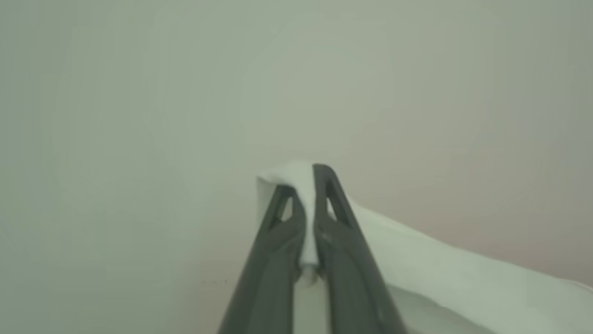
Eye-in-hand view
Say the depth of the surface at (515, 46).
276 millimeters
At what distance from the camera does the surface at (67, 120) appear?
175 millimeters
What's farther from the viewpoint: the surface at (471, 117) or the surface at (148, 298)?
the surface at (471, 117)
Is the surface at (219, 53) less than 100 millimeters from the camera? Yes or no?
no
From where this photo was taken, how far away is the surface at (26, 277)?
192 millimeters
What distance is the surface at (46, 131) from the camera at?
174 millimeters
